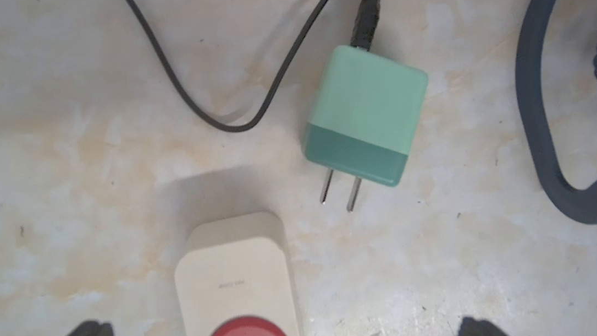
Am I, at my fingertips, closer than 48 mm to the mint-green plug adapter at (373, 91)? (yes/no)
No.

How far is the power strip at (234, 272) laterally from where the fingertips are? (in mm) No need to be exact.
Left by 15 mm.

How far does the power strip lie from the point of view of this shot? (in mm) No need to be exact.
About 146 mm.

